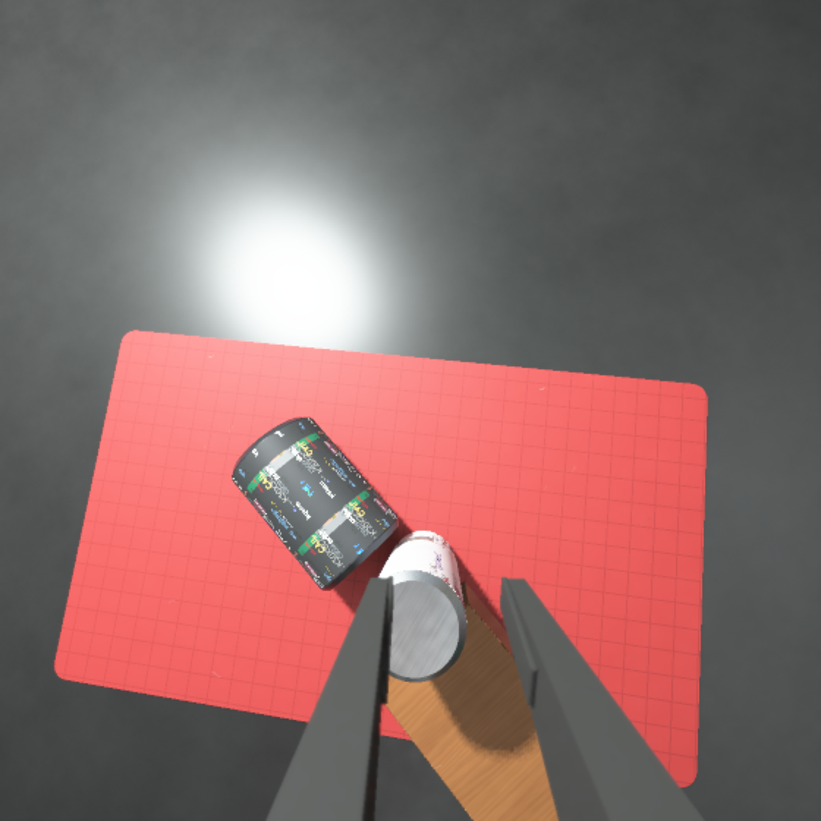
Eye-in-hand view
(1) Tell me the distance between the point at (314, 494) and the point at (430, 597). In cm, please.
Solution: 10.9 cm
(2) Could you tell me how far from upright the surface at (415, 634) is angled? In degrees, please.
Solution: 90 deg
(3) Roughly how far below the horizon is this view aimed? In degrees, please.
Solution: 81 deg
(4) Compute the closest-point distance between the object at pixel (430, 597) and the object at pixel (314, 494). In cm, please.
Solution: 1.1 cm
